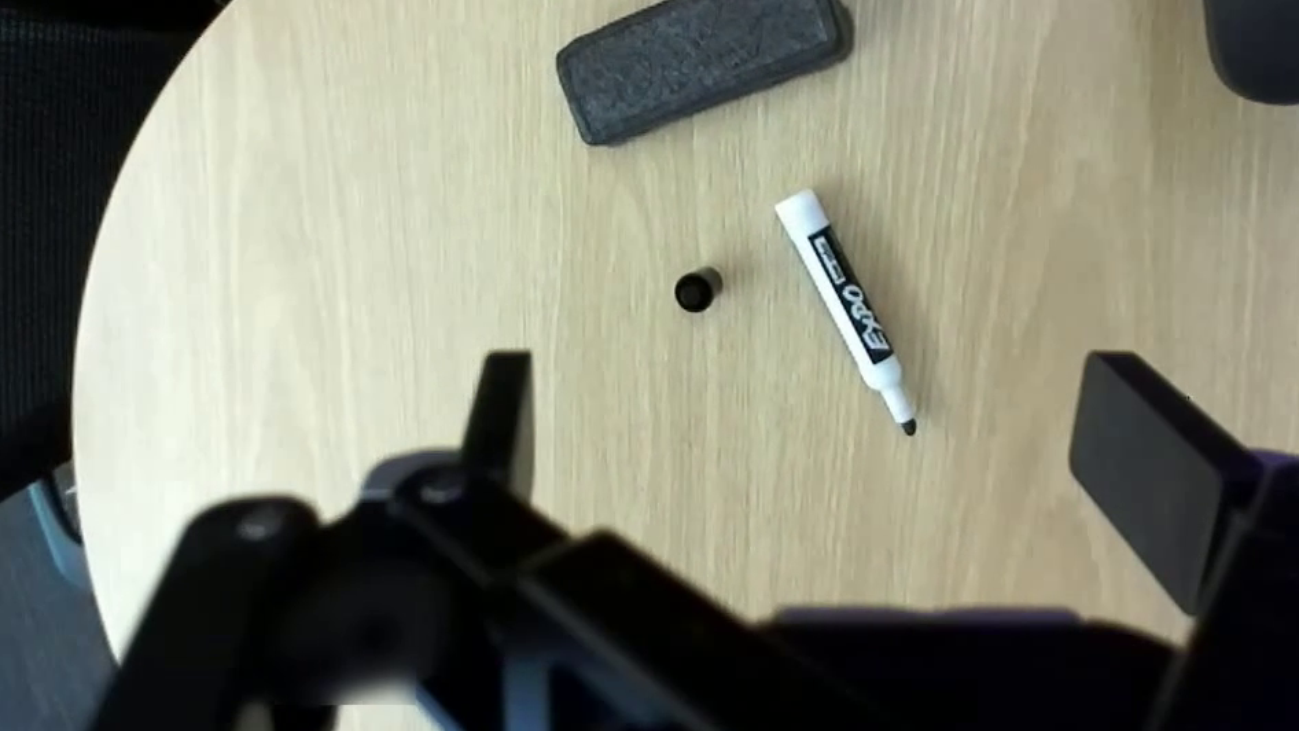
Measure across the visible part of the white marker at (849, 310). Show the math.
Actual size ~ 12.0 cm
Edge pixels: (792, 195), (911, 433)
Apparent size = sqrt((911 - 792)**2 + (433 - 195)**2) = 266 px
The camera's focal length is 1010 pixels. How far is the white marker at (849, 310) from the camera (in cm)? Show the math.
Distance from the camera = focal length * actual size / apparent size = 1010 * 12.0 / 266 = 45.6 cm
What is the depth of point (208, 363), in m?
0.62
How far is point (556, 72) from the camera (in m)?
0.47
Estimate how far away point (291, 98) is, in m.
0.56
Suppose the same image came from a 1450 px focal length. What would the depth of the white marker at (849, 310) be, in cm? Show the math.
Distance from the camera = focal length * actual size / apparent size = 1450 * 12.0 / 266 = 65.4 cm
